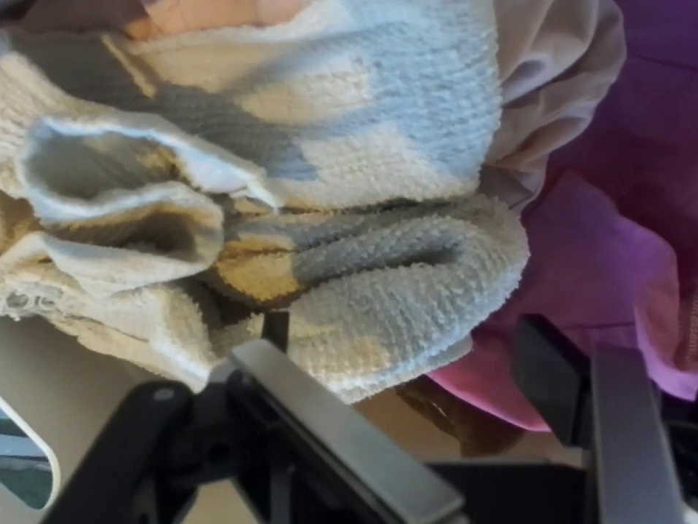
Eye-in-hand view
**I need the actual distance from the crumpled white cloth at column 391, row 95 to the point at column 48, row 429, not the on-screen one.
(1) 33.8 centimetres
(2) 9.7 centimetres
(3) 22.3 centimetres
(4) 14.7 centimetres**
3

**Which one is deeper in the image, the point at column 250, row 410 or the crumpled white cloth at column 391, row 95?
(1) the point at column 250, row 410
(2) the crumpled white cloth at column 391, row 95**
2

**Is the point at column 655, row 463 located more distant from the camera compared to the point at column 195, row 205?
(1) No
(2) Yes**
1

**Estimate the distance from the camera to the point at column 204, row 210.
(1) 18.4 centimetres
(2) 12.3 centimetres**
1

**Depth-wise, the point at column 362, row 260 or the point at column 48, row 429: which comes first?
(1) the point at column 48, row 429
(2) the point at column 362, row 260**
2

